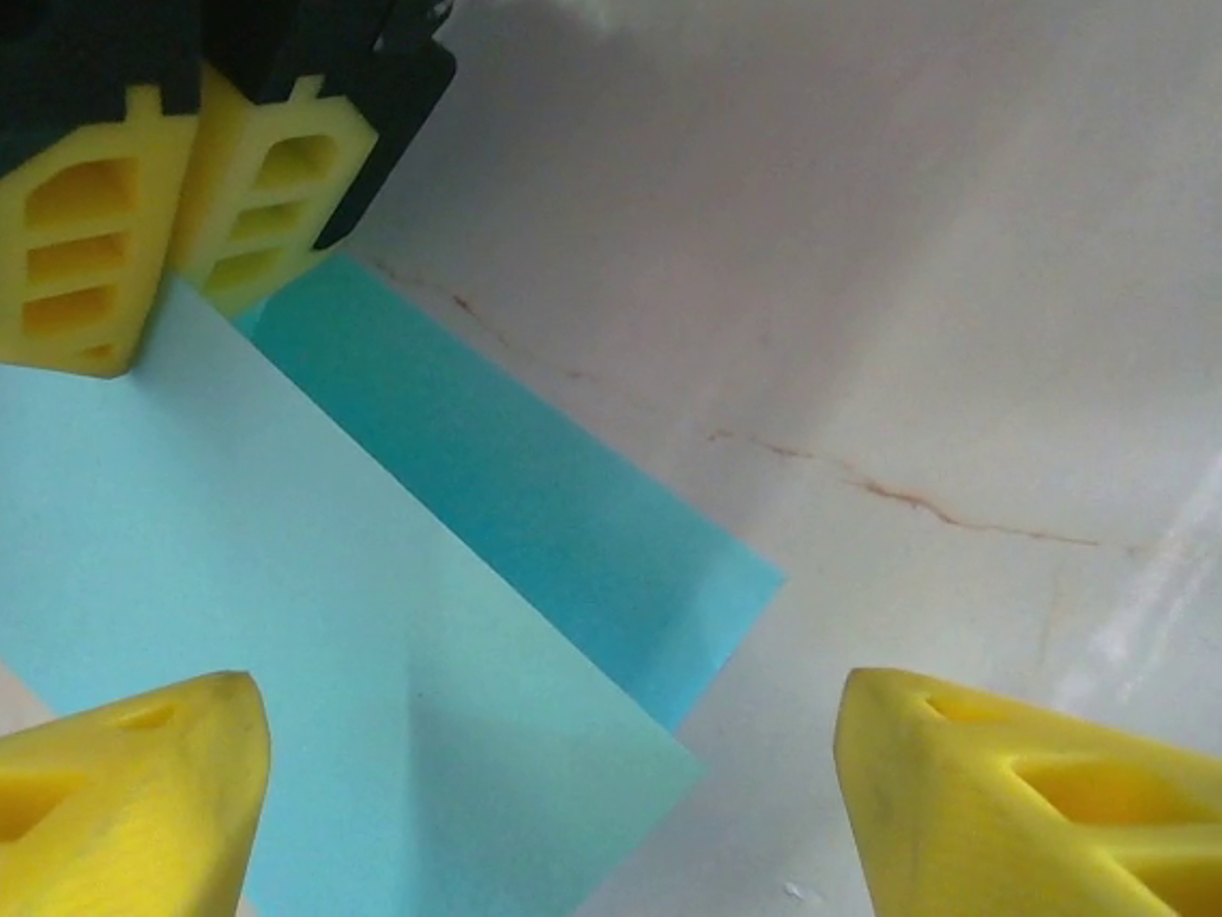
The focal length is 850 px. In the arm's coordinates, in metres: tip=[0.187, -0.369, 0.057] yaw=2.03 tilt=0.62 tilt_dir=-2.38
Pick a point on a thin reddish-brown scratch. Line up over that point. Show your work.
Thin reddish-brown scratch: pixel (879, 490)
Where the gripper would land: (570, 693)
Gap right in the image ≈ 0.042 m
Gap up in the image ≈ 0.025 m
Image right, in the arm's axes = (cos(yaw), sin(yaw)) = (cos(2.03), sin(2.03)) = (-0.443, 0.896)
Image up, in the arm's axes = (-sin(yaw), cos(yaw)) = (-0.896, -0.443)
Move = gap right × image right + gap up × image up = 0.042 × (-0.443, 0.896) + 0.025 × (-0.896, -0.443) = (-0.041, 0.027) m
New position = tip + move = (0.187, -0.369) + (-0.041, 0.027) = (0.146, -0.342) m
Distance to move = √((-0.041)² + 0.027²) = 0.049 m
Lined up to begin with (within 0.02 m)? 0.049 ≥ 0.02, so no
